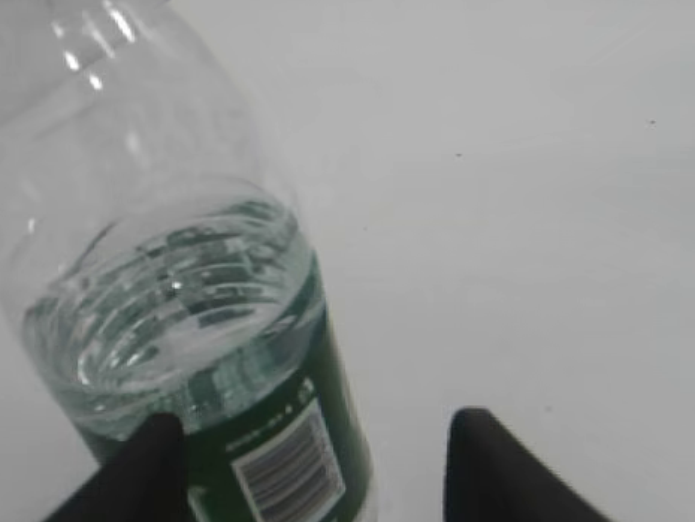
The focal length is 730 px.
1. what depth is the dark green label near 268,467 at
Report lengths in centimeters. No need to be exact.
14 cm
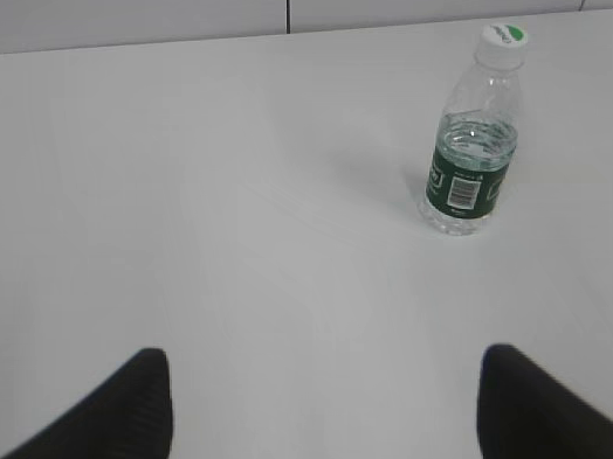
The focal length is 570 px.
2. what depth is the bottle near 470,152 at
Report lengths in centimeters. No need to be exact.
42 cm
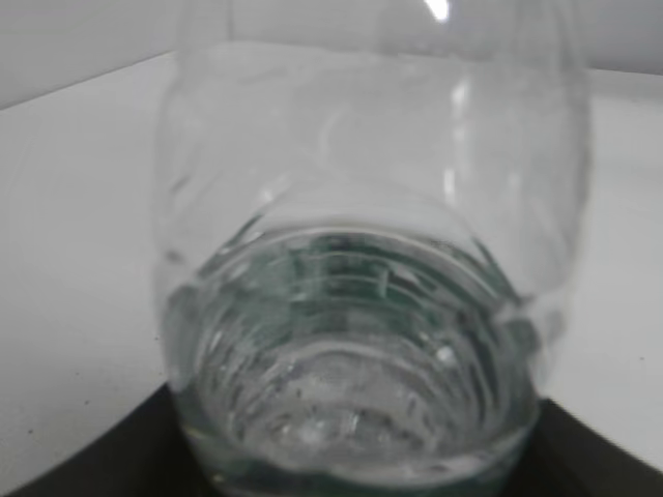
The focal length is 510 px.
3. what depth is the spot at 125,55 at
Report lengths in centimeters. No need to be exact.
54 cm
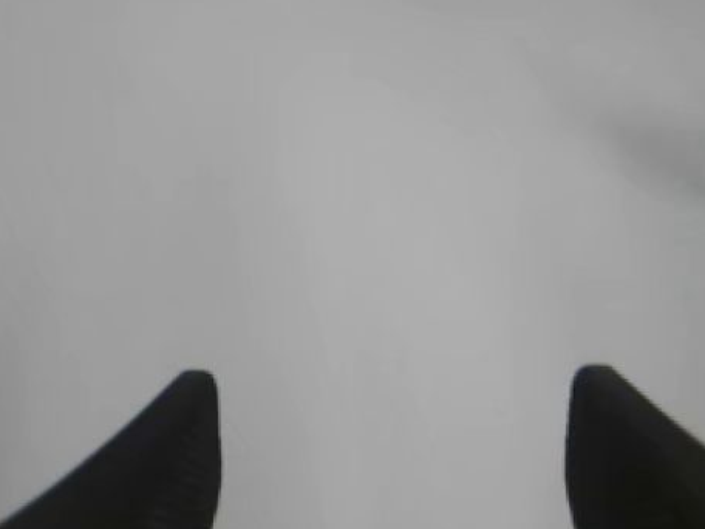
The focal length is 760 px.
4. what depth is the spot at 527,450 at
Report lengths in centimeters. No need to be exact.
37 cm
